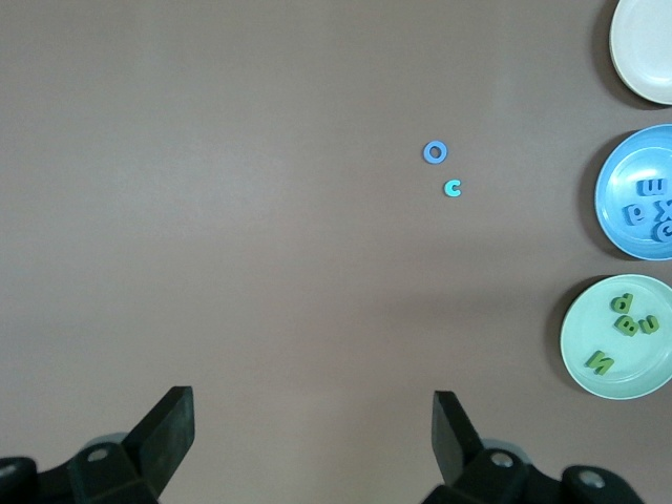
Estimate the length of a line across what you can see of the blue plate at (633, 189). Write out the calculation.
Real size ≈ 17.7 cm
Opposite edges: (633, 134), (633, 255)
Size in pixels = 255 − 134 = 121 px
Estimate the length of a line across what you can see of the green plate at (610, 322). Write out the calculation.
Real size ≈ 19.5 cm
Opposite edges: (616, 276), (616, 399)
Size in pixels = 399 − 276 = 123 px
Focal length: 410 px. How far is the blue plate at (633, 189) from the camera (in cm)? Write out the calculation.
Distance from the camera = focal length × real size / size in pixels = 410 × 17.7 / 121 = 60.0 cm
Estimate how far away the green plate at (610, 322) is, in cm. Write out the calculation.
Distance from the camera = focal length × real size / size in pixels = 410 × 19.5 / 123 = 65.0 cm
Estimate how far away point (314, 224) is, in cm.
62.1
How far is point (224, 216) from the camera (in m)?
0.620
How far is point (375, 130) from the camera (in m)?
0.604
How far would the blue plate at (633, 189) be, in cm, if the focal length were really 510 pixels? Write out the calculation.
Distance from the camera = focal length × real size / size in pixels = 510 × 17.7 / 121 = 74.6 cm
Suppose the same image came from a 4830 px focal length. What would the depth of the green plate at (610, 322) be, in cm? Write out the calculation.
Distance from the camera = focal length × real size / size in pixels = 4830 × 19.5 / 123 = 765.7 cm
